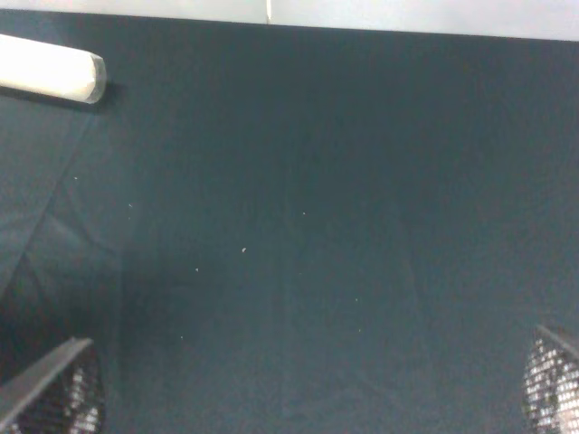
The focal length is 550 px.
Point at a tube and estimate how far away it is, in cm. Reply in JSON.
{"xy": [50, 77], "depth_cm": 53.4}
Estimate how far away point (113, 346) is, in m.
0.392
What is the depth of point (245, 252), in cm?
44.2
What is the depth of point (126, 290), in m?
0.421
